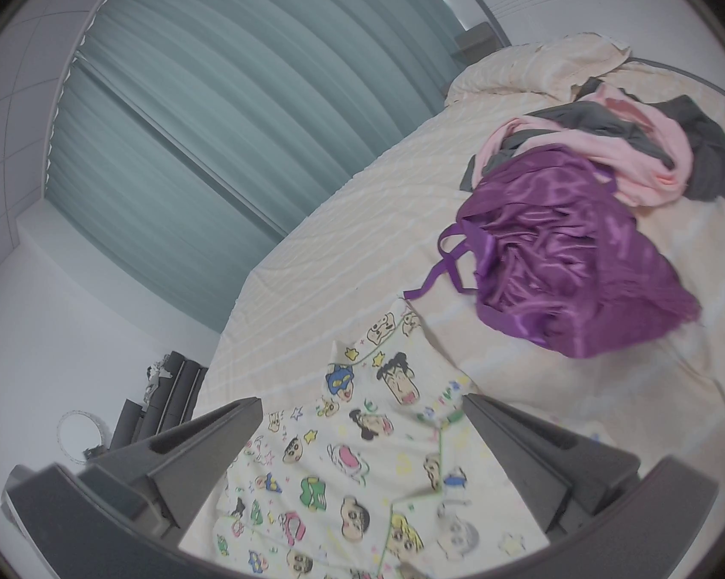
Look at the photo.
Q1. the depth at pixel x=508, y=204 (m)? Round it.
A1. 0.19 m

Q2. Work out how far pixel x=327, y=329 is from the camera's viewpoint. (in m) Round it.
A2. 0.42 m

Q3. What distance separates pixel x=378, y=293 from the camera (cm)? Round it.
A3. 38 cm

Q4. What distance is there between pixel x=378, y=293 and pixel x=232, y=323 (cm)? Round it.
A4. 90 cm

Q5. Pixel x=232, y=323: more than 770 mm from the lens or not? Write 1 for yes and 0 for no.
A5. 1

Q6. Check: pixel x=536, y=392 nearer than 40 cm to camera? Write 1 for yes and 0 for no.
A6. 1

